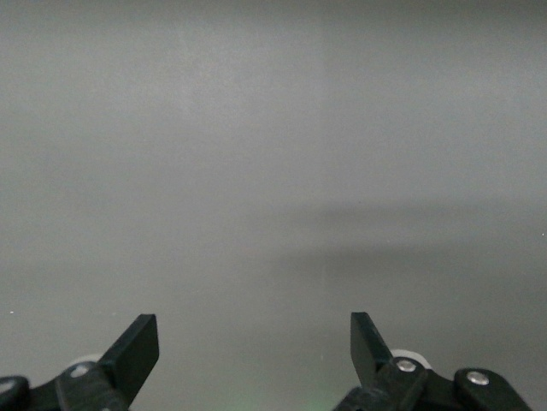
closer to camera (point [504, 163] vs point [214, 348]) - point [504, 163]
point [178, 235] depth from viewpoint - 0.559 m
viewer distance to point [232, 19] - 0.482 m
point [53, 86] observed depth - 0.509 m
true distance point [533, 211] to point [258, 22] - 0.529 m
